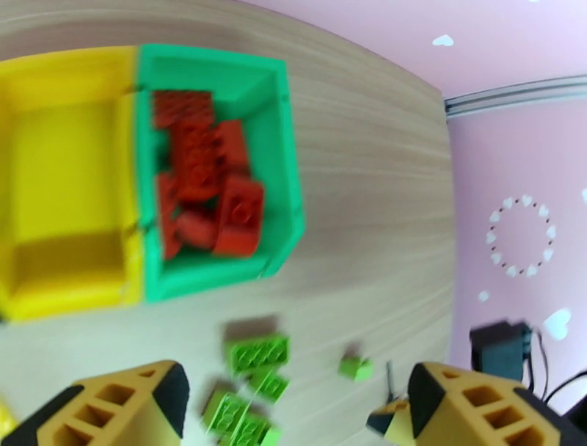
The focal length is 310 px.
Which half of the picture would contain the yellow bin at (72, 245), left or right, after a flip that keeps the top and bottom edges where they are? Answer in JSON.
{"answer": "right"}
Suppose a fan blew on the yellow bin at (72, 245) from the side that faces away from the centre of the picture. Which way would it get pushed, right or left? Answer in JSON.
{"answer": "right"}
